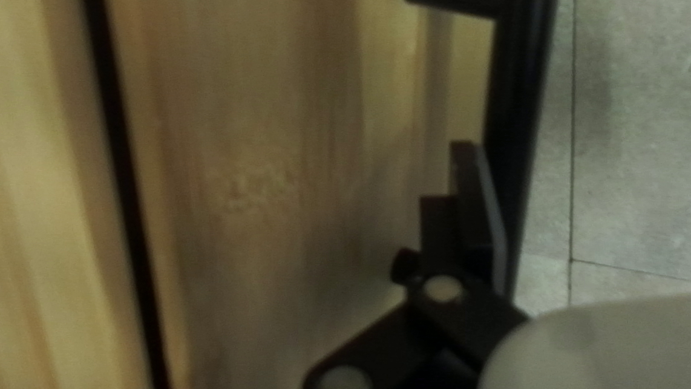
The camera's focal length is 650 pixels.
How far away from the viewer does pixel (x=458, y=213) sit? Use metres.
Approx. 0.118 m.

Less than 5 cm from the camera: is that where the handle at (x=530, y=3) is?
No.

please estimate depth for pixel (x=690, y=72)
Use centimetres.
Approx. 18.8 cm.

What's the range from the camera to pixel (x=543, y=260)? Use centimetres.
Approx. 24.9 cm.

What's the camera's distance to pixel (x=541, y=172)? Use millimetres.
Approx. 233 mm.

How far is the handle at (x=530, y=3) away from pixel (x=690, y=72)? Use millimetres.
Approx. 105 mm.

